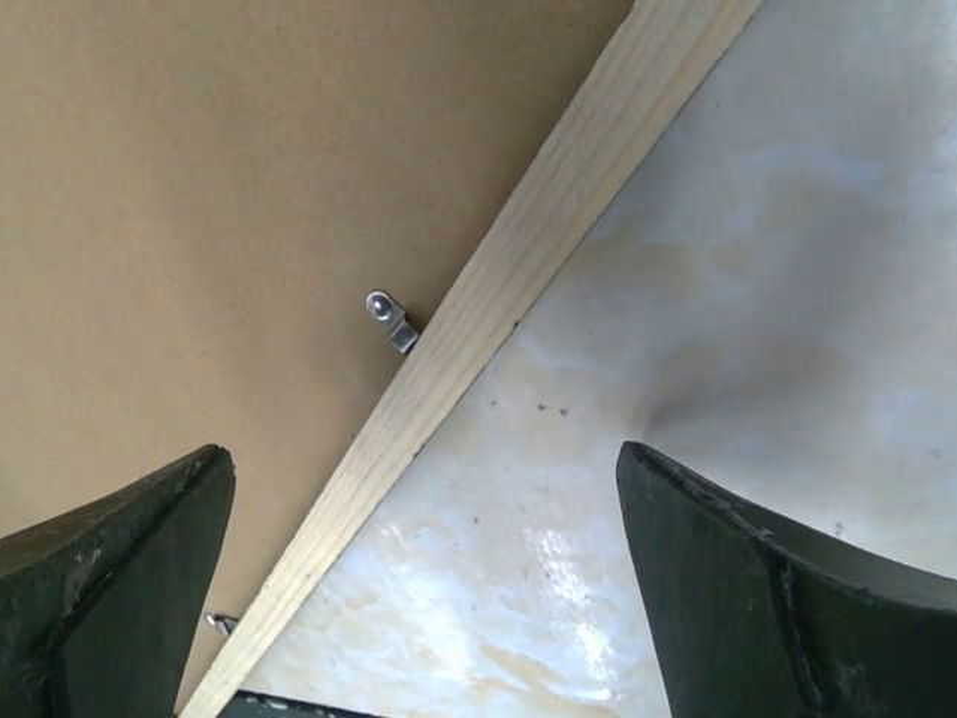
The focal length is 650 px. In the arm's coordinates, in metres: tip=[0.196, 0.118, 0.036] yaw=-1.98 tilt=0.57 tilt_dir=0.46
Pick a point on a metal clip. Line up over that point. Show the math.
Metal clip: at (386, 310)
Going straight down, the gripper lands at: (470, 398)
Offset right in the image ≈ -0.023 m
Offset up in the image ≈ 0.022 m
Image right, in the arm's axes = (cos(yaw), sin(yaw)) = (cos(-1.98), sin(-1.98)) = (-0.398, -0.917)
Image up, in the arm's axes = (-sin(yaw), cos(yaw)) = (0.917, -0.398)
Move = offset right × image right + offset up × image up = -0.023 × (-0.398, -0.917) + 0.022 × (0.917, -0.398) = (0.029, 0.012) m
Target = tip + move = (0.196, 0.118) + (0.029, 0.012) = (0.225, 0.130) m
Distance to move = √(0.029² + 0.012²) = 0.031 m
Lined up before moving (within 0.02 m)? 0.031 ≥ 0.02, so no
